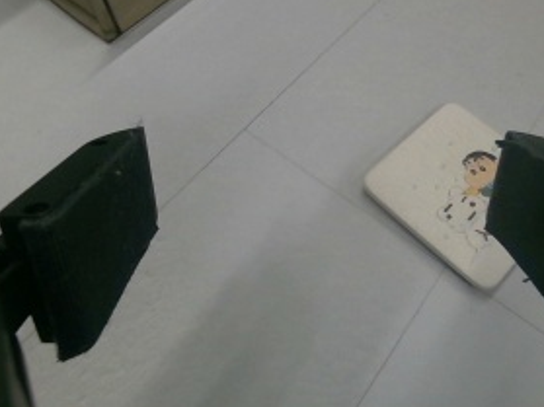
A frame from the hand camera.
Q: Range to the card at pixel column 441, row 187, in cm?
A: 15.6 cm
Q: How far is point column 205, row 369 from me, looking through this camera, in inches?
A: 5.3 in
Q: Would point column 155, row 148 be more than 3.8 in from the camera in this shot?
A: yes
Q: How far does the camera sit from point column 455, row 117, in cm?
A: 16.9 cm
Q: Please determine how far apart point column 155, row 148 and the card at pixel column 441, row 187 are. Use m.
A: 0.113 m
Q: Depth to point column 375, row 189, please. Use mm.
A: 156 mm
